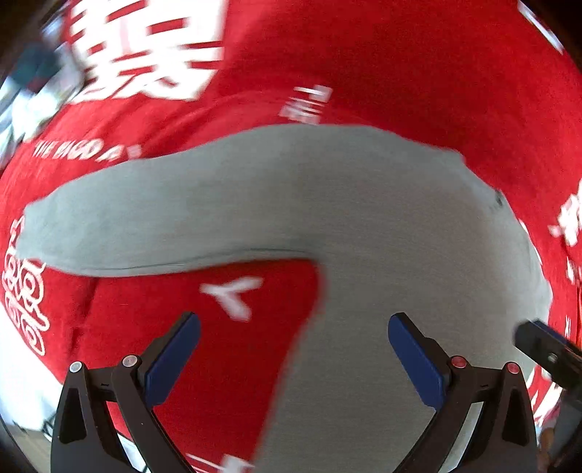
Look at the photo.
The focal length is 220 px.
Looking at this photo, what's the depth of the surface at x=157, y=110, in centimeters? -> 23.6 cm.
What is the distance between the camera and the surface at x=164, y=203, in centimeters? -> 17.3 cm.
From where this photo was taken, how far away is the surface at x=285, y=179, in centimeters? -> 18.1 cm.
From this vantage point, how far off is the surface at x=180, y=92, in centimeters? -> 24.2 cm.
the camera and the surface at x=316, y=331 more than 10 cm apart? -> Yes.
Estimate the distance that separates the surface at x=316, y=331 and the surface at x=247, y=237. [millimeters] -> 83 mm.
